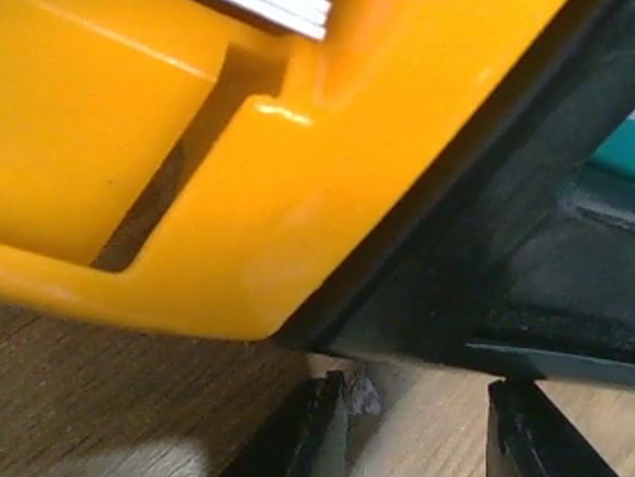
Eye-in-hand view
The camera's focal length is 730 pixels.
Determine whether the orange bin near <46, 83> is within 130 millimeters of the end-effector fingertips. Yes
